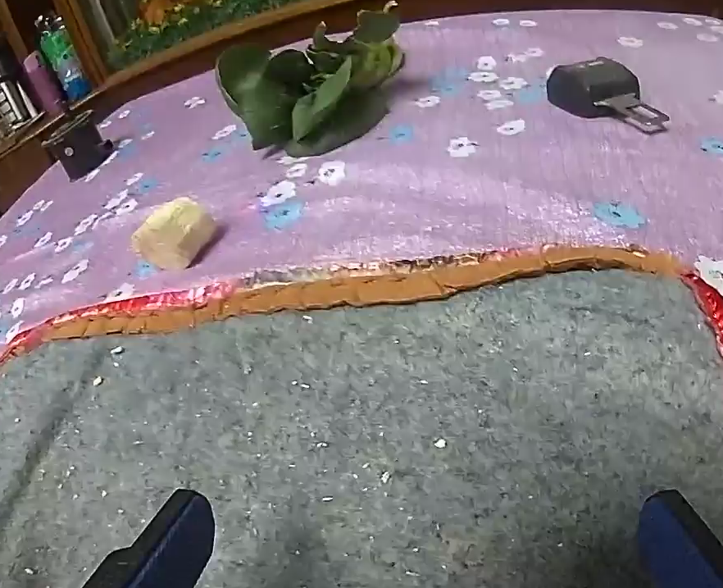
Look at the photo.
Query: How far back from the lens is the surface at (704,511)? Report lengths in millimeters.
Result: Close to 101mm.
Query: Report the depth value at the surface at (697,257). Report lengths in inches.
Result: About 6.9in from the camera.
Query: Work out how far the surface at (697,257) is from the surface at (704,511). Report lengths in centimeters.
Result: I'd say 11.5cm.
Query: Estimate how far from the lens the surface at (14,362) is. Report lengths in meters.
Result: The depth is 0.249m.
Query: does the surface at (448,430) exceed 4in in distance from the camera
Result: Yes.
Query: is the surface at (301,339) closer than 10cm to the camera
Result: No.
